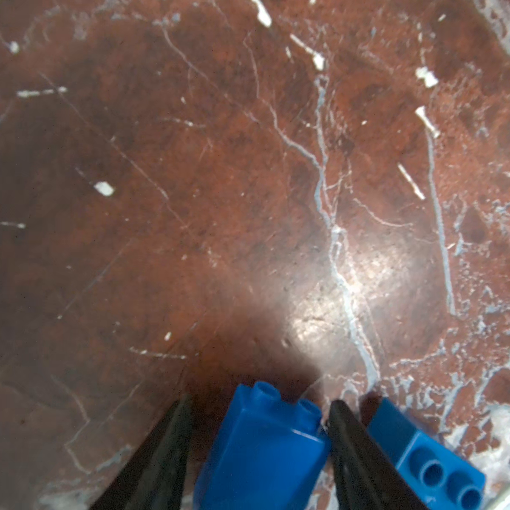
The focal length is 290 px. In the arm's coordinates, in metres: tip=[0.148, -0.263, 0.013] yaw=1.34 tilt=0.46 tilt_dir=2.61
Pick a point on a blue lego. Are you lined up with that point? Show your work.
Blue lego: at (262, 451)
Spot straight below the gripper: (256, 419)
Gap right in the image: about 0.001 m
Gap up in the image: about -0.005 m
Image right, in the arm's axes = (cos(yaw), sin(yaw)) = (cos(1.34), sin(1.34)) = (0.229, 0.973)
Image up, in the arm's axes = (-sin(yaw), cos(yaw)) = (-0.973, 0.229)
Move = gap right * image right + gap up * image up = 0.001 * (0.229, 0.973) + (-0.005) * (-0.973, 0.229) = (0.005, 0.000) m
New position = tip + move = (0.148, -0.263) + (0.005, 0.000) = (0.153, -0.263) m
Length of the move = sqrt(0.005^2 + 0.000^2) = 0.005 m
Lined up (within 0.02 m)? 0.005 < 0.02, so yes
